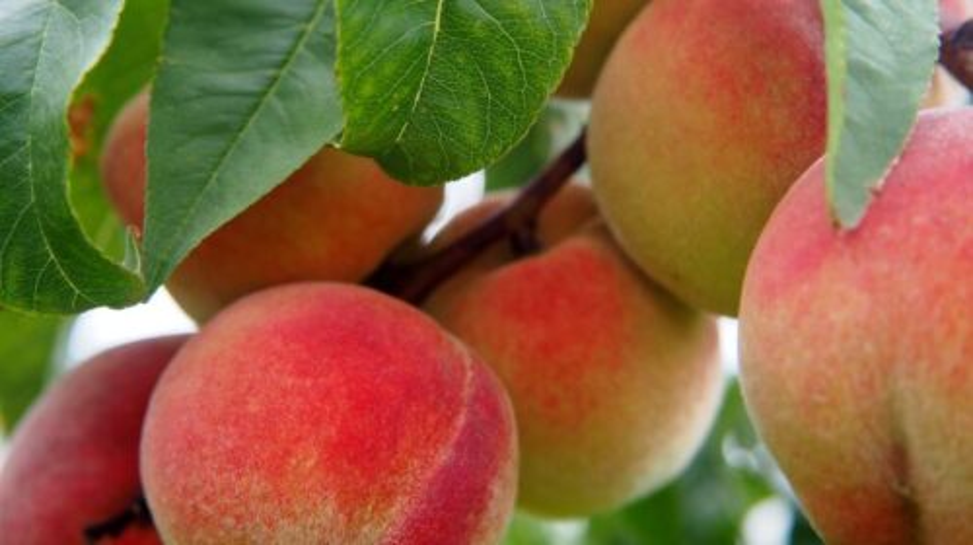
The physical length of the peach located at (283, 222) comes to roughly 0.061 m.
